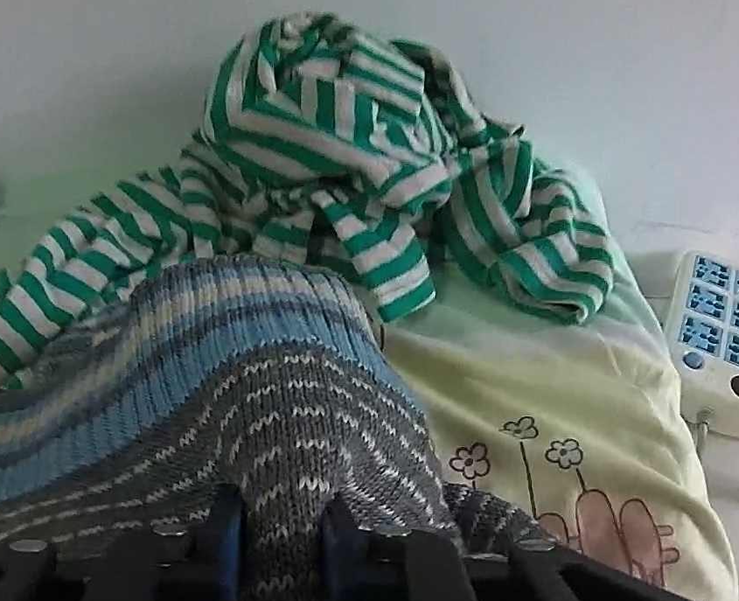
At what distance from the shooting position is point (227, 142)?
0.341 metres

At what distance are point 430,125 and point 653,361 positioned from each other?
174 mm

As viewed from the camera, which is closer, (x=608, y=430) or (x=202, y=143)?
(x=608, y=430)

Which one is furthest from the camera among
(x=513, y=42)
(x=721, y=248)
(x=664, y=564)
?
(x=721, y=248)

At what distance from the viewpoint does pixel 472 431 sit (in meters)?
0.283

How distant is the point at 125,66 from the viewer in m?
0.420

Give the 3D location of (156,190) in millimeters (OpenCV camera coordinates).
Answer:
(-133, -71, 395)

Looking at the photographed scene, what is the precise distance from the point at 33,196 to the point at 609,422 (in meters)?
0.447

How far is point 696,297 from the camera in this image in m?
0.482

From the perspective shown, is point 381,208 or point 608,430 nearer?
point 608,430

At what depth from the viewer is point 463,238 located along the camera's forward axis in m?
0.355

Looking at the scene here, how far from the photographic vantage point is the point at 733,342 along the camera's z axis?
0.445 meters

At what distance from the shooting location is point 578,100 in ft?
1.469

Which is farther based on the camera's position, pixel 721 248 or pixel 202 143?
pixel 721 248

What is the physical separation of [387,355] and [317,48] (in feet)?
0.577

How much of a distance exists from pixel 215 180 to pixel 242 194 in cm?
2.5

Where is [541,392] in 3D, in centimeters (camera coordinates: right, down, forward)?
(8.1, 4.2, 29.5)

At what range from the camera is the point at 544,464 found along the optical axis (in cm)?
26.6

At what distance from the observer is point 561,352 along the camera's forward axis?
1.025ft

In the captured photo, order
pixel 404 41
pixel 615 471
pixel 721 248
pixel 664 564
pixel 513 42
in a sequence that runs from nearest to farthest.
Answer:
pixel 664 564 < pixel 615 471 < pixel 404 41 < pixel 513 42 < pixel 721 248

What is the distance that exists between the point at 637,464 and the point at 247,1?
14.09 inches

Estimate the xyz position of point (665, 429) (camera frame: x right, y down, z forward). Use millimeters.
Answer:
(137, 56, 274)

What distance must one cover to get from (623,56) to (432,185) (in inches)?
8.91
